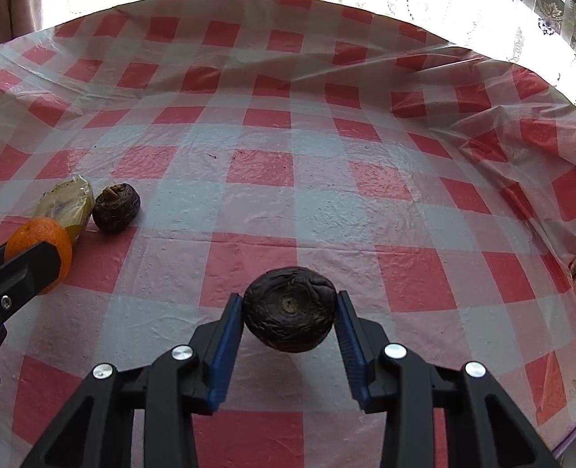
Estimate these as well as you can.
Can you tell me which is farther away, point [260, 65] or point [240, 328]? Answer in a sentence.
Point [260, 65] is the farther one.
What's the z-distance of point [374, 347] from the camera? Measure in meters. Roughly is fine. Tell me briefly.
Close to 0.08 metres.
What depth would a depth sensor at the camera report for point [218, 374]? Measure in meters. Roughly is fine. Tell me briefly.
Maybe 0.07 metres.
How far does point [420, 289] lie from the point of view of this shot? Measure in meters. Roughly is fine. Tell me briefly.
0.17 metres or so.
